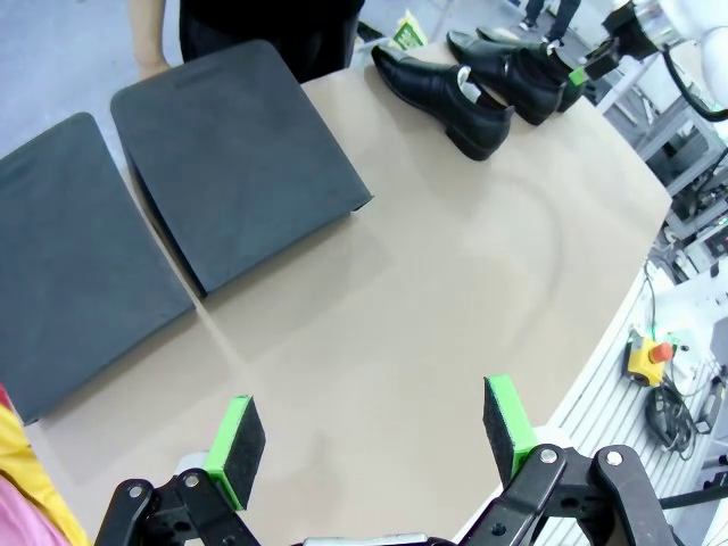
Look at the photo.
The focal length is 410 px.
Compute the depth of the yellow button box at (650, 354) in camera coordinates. Somewhere near 0.668m.
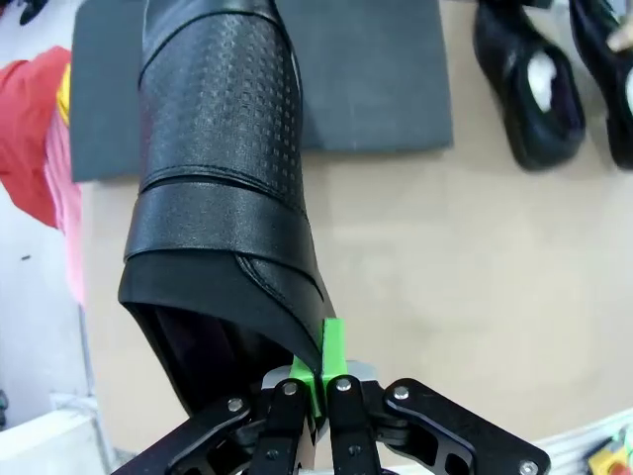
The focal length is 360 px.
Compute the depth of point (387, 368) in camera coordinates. Somewhere near 0.380m.
